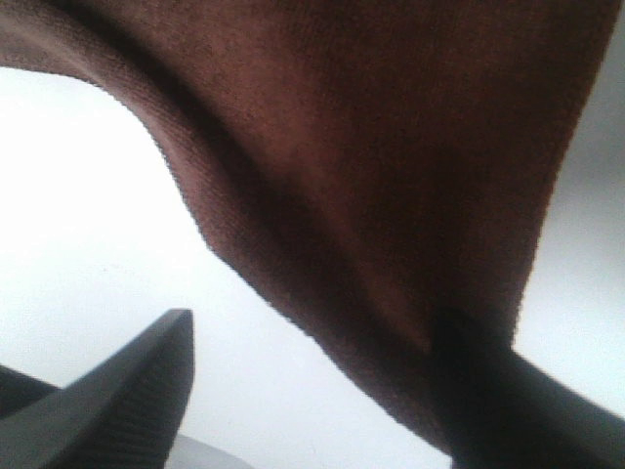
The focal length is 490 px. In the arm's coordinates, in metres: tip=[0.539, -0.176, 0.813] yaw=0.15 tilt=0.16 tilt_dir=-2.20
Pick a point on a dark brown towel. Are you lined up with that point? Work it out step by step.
Dark brown towel: at (363, 150)
Spot straight below the gripper: (328, 232)
Error right in the image ≈ 0.009 m
Error up in the image ≈ 0.042 m
Image right, in the arm's axes = (cos(yaw), sin(yaw)) = (cos(0.15), sin(0.15)) = (0.989, 0.149)
Image up, in the arm's axes = (-sin(yaw), cos(yaw)) = (-0.149, 0.989)
Move = error right × image right + error up × image up = 0.009 × (0.989, 0.149) + 0.042 × (-0.149, 0.989) = (0.003, 0.043) m
Goal = tip + move = (0.539, -0.176) + (0.003, 0.043) = (0.542, -0.133) m
Distance to move = √(0.003² + 0.043²) = 0.043 m
Lined up (within 0.02 m)? 0.043 ≥ 0.02, so no
